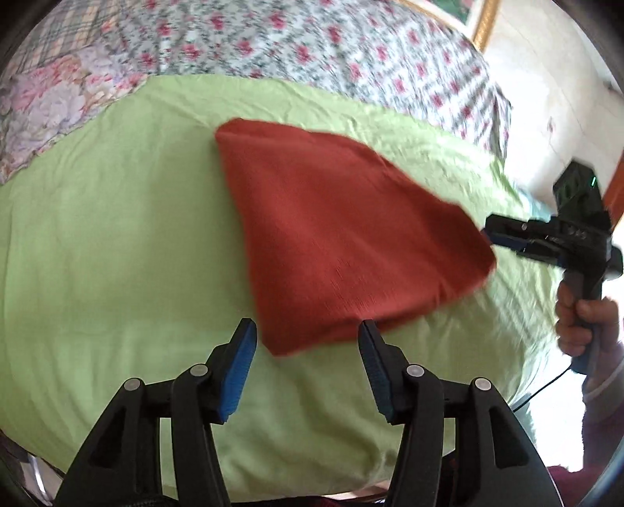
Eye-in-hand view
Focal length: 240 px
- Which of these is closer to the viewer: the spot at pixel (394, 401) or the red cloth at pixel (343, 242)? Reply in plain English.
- Should be the spot at pixel (394, 401).
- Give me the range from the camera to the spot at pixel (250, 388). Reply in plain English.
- About 133 millimeters.
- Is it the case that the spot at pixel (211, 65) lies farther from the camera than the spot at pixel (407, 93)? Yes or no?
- No
